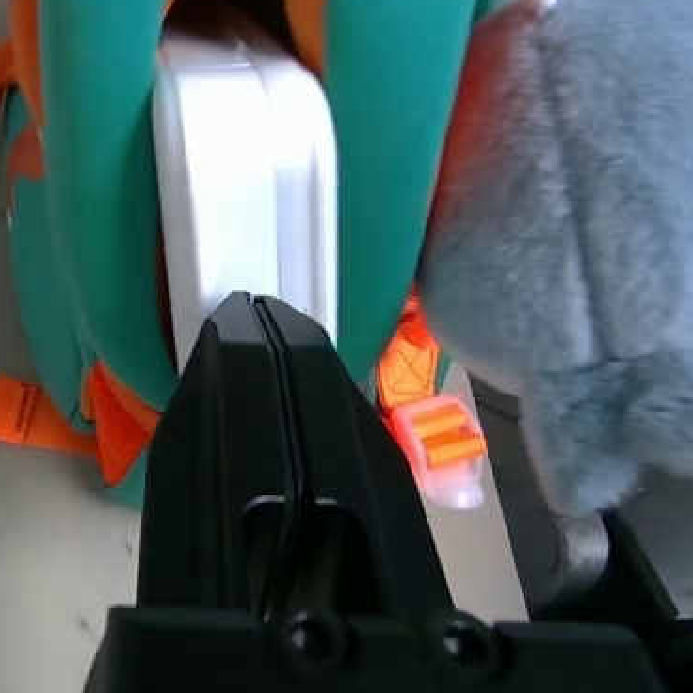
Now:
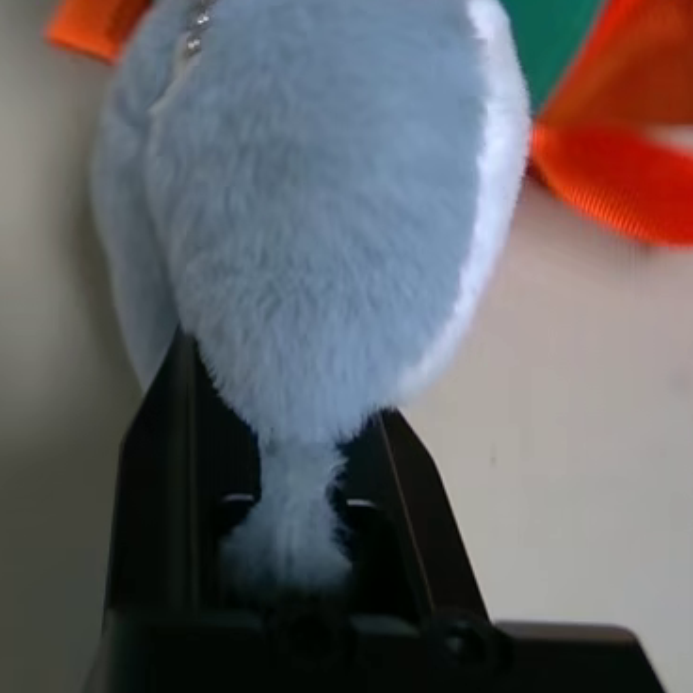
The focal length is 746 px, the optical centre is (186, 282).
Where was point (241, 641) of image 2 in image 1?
on the gripper
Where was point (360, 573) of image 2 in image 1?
on the gripper
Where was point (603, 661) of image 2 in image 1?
on the gripper
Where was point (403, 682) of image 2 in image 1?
on the gripper
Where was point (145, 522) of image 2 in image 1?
on the gripper
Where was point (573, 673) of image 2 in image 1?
on the gripper
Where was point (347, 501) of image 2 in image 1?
on the gripper
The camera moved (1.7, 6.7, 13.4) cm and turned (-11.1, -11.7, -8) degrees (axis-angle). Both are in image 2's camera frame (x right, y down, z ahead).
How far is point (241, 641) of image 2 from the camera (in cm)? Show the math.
In image 1: it moves with the camera, so can't triangulate
Depth by eye ≈ 6.0 cm
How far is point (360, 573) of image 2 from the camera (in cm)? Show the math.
In image 1: it moves with the camera, so can't triangulate
Depth by eye ≈ 8.6 cm
